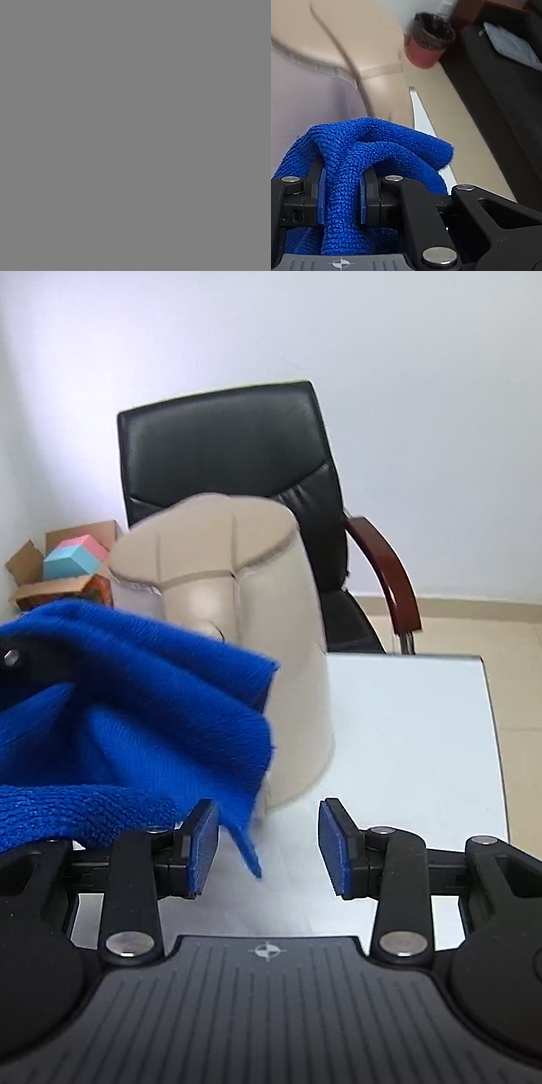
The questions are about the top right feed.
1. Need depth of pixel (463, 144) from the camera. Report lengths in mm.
1733mm
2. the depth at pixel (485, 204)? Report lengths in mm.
95mm
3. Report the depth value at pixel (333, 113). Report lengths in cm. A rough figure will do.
24cm
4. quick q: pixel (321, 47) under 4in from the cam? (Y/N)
N
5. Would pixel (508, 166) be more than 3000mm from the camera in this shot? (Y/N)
N
